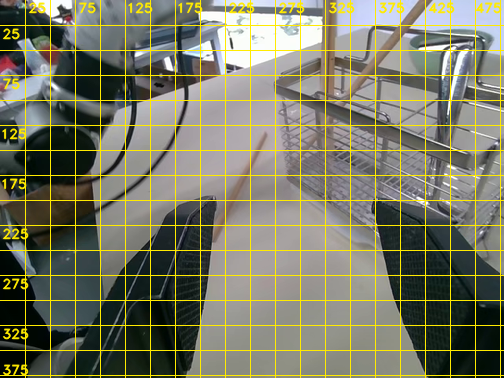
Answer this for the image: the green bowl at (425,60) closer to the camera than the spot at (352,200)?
no
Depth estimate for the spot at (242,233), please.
around 13.8 inches
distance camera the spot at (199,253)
around 3.1 inches
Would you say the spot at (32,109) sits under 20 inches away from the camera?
yes
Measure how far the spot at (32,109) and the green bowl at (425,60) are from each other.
around 23.6 inches
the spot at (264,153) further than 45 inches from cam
no
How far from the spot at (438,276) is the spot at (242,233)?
around 11.5 inches
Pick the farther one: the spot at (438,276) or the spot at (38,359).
the spot at (38,359)
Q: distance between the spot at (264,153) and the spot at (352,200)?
around 6.9 inches
